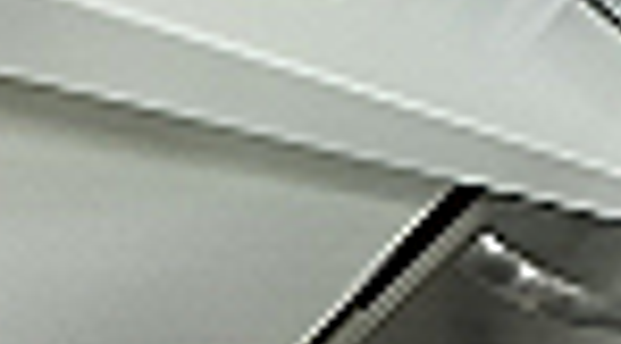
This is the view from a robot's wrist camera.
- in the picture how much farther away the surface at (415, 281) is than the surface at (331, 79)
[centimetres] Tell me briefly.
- That's about 20.1 centimeters.
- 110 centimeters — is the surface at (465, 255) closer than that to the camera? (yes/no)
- yes
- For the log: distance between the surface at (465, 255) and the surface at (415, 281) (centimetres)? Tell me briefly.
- Looks like 4.1 centimeters.
